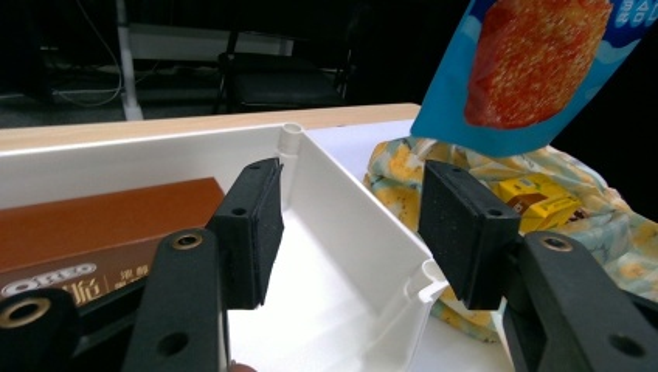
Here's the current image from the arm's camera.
Point x=342, y=81 and point x=266, y=307: which is further from the camera?
I'd go with point x=342, y=81.
Range to point x=373, y=264?
I'd estimate 25.3cm.
Estimate the camera's range to point x=502, y=244.
About 7.7cm from the camera.
Assess if point x=610, y=210 is at a larger distance from the camera than point x=407, y=343.
Yes
